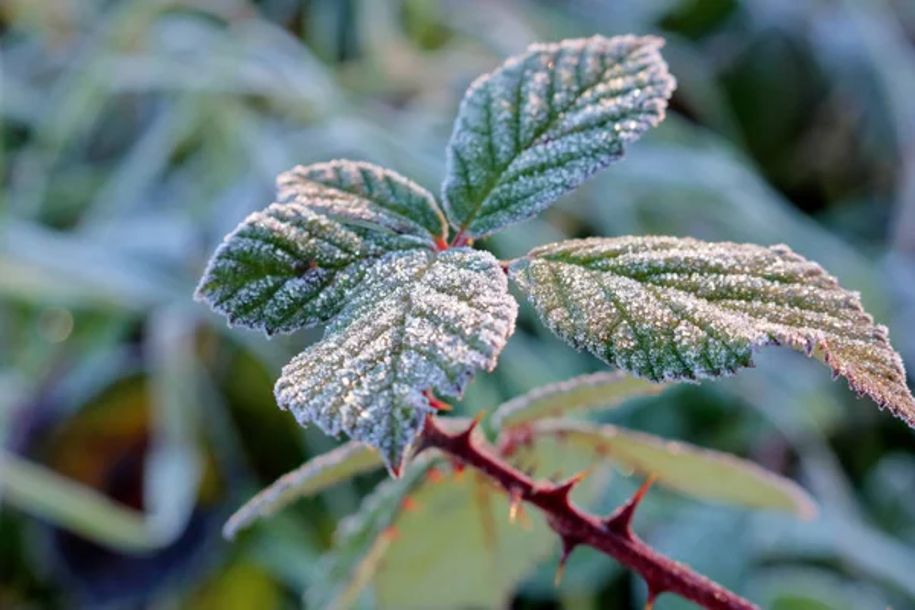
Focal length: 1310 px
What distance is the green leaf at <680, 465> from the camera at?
The green leaf at <680, 465> sits about 20.5 centimeters away.
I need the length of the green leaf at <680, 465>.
4.6 centimeters end to end.
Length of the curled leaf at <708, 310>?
Roughly 4.3 centimeters.
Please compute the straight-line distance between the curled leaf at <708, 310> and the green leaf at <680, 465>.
My estimate is 6.6 centimeters.
